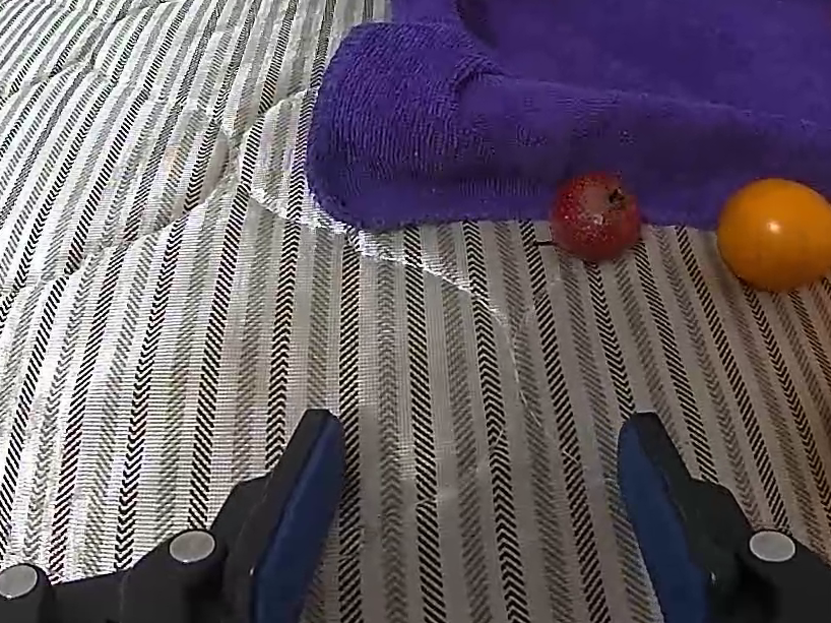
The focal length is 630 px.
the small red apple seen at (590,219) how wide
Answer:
I'd put it at 2.4 centimeters.
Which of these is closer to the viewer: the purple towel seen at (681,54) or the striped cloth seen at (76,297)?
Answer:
It looks like the striped cloth is nearer.
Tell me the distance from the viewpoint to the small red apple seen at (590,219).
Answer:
Looks like 15.6 centimeters.
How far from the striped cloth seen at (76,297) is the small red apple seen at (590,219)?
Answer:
13.5 centimeters or so.
